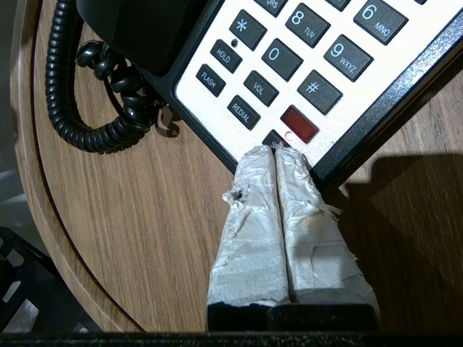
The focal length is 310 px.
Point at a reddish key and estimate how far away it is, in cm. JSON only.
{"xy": [299, 124], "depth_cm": 12.0}
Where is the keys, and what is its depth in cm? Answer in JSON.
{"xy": [283, 58], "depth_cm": 11.9}
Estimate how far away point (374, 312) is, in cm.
6.7
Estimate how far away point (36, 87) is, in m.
0.237
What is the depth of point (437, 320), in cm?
13.4
